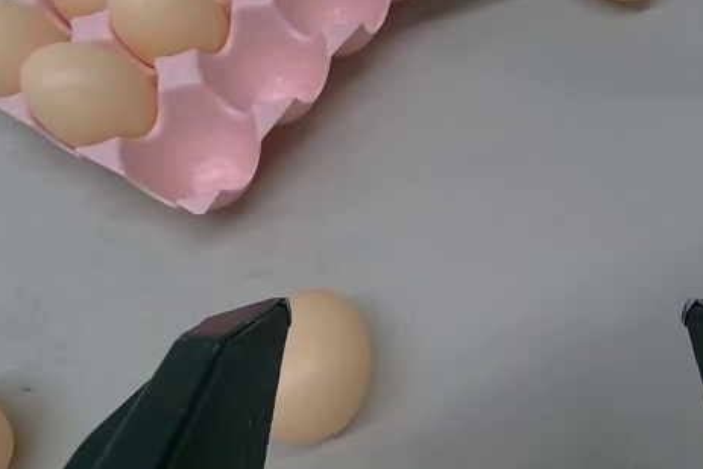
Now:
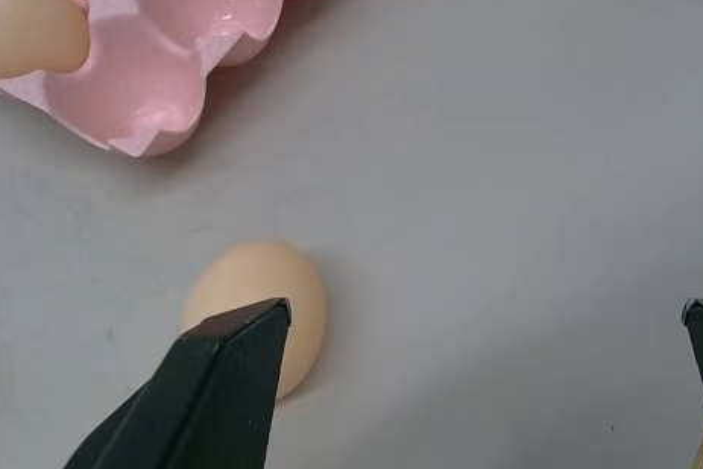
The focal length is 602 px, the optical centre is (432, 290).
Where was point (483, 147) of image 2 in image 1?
[515, 198]
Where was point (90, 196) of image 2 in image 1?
[156, 247]
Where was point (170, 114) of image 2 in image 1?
[229, 173]
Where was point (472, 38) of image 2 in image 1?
[504, 93]
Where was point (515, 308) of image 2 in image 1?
[546, 352]
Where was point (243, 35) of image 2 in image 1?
[294, 101]
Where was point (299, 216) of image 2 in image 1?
[345, 265]
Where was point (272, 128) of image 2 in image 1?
[319, 181]
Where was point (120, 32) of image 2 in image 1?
[185, 100]
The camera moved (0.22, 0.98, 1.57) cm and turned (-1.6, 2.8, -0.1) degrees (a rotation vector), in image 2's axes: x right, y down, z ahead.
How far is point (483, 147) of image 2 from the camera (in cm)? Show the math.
In image 1: (515, 198)
Lens distortion: small
With the camera's turn undone = (515, 198) rotated by (1.6, -2.8, 0.1) degrees = (486, 181)
Shift in y = 181 - 147 = 34 px
Pixels from centre = 181 - 290 = -109 px
Depth = (focal length * move down - pixels from centre * move ahead) / shift = (602 * 0.98 - (-109) * 1.57) / 34 = (589.96 - (-171.13)) / 34 = 761.09 / 34 = 22.4 cm
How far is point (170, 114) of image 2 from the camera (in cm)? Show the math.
In image 1: (229, 173)
Lens distortion: small
With the camera's turn undone = (229, 173) rotated by (1.6, -2.8, 0.1) degrees = (195, 153)
Shift in y = 153 - 114 = 39 px
Pixels from centre = 153 - 290 = -137 px
Depth = (focal length * move down - pixels from centre * move ahead) / shift = (602 * 0.98 - (-137) * 1.57) / 39 = (589.96 - (-215.09)) / 39 = 805.05 / 39 = 20.6 cm
